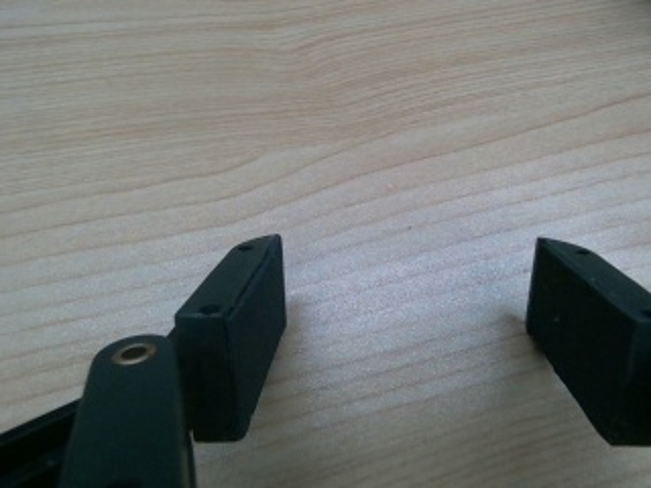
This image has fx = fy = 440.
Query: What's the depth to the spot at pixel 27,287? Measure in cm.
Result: 11.9
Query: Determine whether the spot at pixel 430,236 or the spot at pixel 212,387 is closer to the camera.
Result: spot at pixel 212,387
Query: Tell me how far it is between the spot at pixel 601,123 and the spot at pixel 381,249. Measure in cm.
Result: 8.6
